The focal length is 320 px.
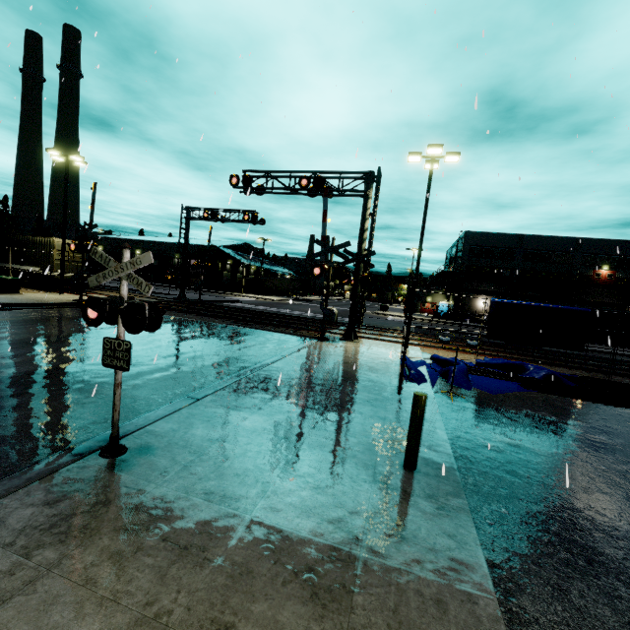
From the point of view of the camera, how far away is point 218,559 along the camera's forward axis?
9.66 feet

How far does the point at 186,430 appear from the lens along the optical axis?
17.3ft

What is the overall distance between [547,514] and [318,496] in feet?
10.7

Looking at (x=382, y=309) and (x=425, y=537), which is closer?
(x=425, y=537)

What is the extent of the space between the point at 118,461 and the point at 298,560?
2.80 meters

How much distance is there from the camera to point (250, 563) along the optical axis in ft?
9.66

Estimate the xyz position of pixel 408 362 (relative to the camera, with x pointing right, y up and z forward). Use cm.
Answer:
(348, -179, 1178)

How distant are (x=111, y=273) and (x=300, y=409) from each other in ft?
14.3

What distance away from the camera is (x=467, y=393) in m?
9.97

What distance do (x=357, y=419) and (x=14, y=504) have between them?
5.19m

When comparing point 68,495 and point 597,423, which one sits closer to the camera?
point 68,495

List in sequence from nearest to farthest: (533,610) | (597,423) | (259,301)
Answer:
(533,610), (597,423), (259,301)

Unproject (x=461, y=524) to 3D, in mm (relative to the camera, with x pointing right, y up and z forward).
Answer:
(1760, -2519, 3793)

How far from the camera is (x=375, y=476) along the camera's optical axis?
457cm

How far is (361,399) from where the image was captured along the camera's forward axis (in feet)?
25.8

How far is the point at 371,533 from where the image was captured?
3.49 meters

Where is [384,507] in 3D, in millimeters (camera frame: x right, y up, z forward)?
(867, -2404, 3936)

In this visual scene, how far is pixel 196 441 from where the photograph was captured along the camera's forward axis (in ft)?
16.3

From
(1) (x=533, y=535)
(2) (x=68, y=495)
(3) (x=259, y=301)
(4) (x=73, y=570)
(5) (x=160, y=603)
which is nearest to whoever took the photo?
(5) (x=160, y=603)

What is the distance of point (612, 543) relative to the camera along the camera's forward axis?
396 cm

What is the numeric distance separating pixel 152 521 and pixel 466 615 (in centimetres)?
309

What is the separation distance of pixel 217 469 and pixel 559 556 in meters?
4.29
